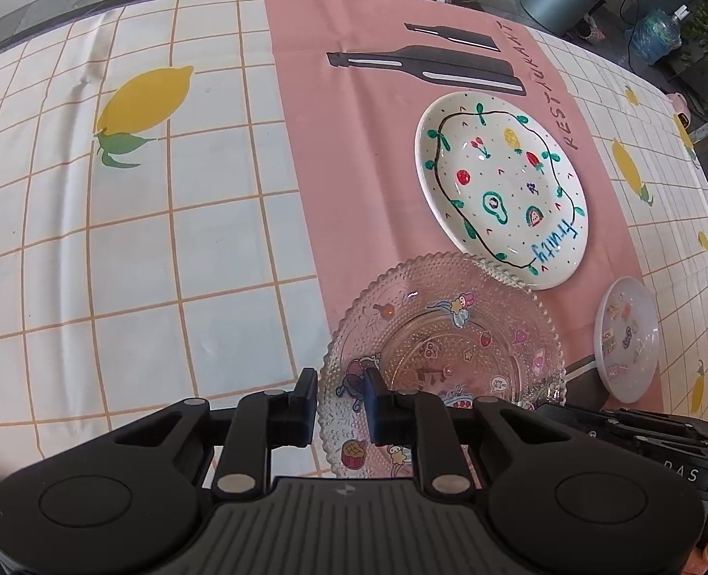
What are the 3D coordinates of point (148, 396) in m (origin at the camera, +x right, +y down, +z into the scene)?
(-0.098, 0.052, 0.150)

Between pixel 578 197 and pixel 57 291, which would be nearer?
pixel 57 291

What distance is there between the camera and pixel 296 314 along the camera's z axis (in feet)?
0.583

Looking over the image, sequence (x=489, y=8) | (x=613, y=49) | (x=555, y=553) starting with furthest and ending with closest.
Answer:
(x=613, y=49) → (x=489, y=8) → (x=555, y=553)

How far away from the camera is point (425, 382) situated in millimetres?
175

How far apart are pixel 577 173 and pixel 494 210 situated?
12.3 centimetres

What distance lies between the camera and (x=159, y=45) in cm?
18.8

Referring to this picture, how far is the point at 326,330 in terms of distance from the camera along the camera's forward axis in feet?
0.589

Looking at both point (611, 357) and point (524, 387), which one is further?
point (611, 357)

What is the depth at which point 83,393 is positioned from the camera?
140mm

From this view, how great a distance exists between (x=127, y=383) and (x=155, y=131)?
141 millimetres

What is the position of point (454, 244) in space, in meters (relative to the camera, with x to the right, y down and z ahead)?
(0.056, -0.024, 0.197)

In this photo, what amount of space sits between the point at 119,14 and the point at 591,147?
0.436m

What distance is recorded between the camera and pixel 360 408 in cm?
15.3

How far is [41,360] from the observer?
5.35 inches

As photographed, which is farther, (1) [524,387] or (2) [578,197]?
(2) [578,197]

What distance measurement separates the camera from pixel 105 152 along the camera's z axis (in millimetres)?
166

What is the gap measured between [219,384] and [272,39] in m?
0.226

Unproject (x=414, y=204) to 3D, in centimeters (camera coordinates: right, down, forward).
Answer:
(3.5, -4.8, 20.8)

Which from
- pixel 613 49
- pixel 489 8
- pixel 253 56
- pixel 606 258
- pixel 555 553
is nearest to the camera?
pixel 555 553

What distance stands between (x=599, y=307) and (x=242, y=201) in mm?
249

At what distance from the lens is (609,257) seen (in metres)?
0.252

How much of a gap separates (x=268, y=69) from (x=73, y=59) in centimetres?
15.7
